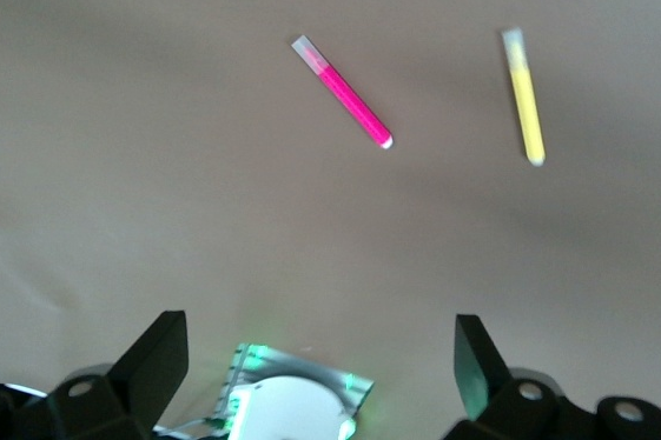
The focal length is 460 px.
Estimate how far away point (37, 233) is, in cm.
55.7
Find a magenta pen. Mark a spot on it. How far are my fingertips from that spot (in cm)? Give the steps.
Where the fingertips would meet: at (325, 325), depth ≈ 16.4 cm
Magenta pen: at (303, 46), depth ≈ 41.3 cm
Forward = object depth - fingertip depth = 41.3 - 16.4 = 24.9 cm
Right of the fingertips ≈ -3.6 cm
Down from the fingertips ≈ -16.2 cm
Straight-line distance = √(forward² + right² + down²) = √(24.9² + (-3.6)² + (-16.2)²) = 29.9 cm
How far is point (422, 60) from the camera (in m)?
0.412
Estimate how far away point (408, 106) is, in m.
0.434
